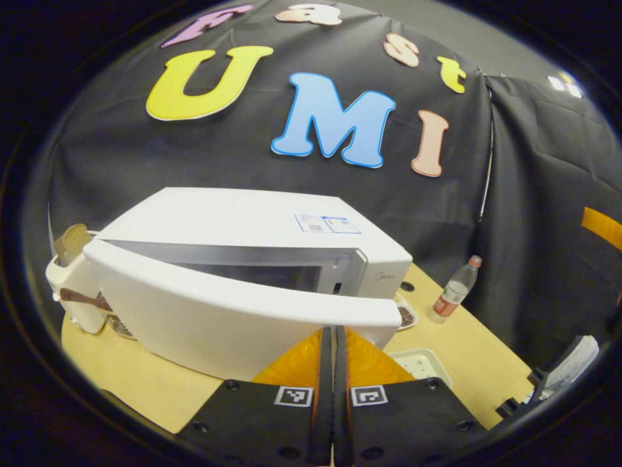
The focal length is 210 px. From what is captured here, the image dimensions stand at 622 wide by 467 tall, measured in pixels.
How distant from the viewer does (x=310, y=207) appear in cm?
39.1

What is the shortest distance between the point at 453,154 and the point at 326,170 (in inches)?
22.11

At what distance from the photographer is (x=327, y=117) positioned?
1.683 feet

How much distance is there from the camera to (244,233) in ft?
0.802

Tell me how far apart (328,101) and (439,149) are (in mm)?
472

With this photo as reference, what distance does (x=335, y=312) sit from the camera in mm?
141

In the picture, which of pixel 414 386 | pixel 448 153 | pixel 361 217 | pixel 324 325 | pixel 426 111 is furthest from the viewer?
pixel 448 153

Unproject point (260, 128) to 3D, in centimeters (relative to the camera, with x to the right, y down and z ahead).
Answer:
(-14.3, -32.1, 48.3)

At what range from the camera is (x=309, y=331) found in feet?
0.452

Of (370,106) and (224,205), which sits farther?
(370,106)

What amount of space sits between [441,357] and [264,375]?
1.624ft

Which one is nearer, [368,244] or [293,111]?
[368,244]

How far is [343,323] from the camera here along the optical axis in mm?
135

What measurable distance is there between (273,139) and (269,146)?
2.4cm

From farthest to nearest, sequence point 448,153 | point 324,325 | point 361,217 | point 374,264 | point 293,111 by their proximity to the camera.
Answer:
point 448,153 > point 293,111 > point 361,217 > point 374,264 > point 324,325

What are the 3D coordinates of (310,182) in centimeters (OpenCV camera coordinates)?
(-0.3, -16.8, 58.9)

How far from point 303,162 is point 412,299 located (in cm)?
57.3

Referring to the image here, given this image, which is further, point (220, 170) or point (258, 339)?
point (220, 170)

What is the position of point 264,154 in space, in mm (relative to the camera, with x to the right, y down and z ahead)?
(-132, -244, 518)

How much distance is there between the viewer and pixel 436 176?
26.59 inches

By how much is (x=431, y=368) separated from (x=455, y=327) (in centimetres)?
20.5

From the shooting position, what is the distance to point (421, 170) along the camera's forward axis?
0.654 meters

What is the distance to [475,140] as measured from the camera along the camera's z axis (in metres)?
0.633
